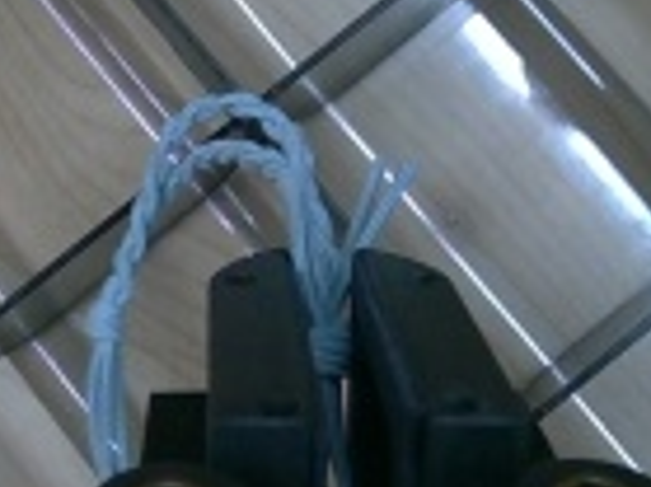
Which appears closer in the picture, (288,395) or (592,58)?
(288,395)

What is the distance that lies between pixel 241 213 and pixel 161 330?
0.078 feet

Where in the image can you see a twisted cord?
[320,273]

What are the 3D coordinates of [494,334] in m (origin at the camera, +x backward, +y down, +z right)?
(-0.170, 0.015, 0.027)

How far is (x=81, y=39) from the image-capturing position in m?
0.175

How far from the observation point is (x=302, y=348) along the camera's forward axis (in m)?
0.087

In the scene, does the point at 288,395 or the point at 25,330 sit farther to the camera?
the point at 25,330

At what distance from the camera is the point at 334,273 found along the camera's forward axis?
11.3 centimetres

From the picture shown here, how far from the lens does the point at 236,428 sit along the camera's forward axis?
7.4 centimetres

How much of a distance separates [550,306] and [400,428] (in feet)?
0.324

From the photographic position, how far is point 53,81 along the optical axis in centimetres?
17.4

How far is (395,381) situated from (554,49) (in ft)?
0.363

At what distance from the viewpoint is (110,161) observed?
0.172 meters

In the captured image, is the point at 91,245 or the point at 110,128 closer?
the point at 91,245

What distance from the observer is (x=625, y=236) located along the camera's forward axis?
6.79 inches

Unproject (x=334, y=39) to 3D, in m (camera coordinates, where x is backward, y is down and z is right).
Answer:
(-0.160, -0.032, 0.001)

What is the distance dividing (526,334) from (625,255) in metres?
0.021

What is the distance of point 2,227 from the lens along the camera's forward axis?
170 mm
